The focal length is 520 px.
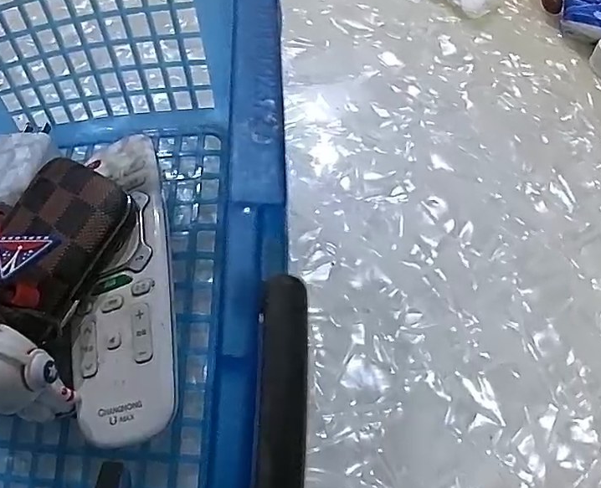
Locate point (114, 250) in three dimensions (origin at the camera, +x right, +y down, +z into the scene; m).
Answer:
(-0.074, 0.002, 0.196)

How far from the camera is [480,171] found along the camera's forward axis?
0.841 ft

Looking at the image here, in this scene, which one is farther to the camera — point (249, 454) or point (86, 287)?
point (86, 287)

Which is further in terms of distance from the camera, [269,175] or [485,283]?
[485,283]

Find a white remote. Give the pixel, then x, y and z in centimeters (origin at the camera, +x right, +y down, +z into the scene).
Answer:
[130, 327], at (-6.3, 3.1, 18.1)

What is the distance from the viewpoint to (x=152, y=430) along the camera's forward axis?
0.536 ft

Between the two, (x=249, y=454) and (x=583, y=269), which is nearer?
(x=249, y=454)

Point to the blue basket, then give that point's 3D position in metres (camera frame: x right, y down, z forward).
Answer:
[252,110], at (-0.008, -0.025, 0.093)

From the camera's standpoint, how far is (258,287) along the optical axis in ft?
0.258

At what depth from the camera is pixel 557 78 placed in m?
0.298

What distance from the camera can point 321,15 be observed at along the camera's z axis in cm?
31.9

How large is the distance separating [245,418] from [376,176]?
0.198 metres

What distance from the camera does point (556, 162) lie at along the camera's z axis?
262 mm

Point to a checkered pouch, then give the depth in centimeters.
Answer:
[51,244], 18.0 centimeters

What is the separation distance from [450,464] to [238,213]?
15.5 centimetres

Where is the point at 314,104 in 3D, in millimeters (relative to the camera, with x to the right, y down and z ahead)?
(10, -77, 277)

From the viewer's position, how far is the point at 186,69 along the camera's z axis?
233mm

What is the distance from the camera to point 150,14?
0.210 meters

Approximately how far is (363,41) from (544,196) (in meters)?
0.140

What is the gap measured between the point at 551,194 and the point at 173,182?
0.642ft
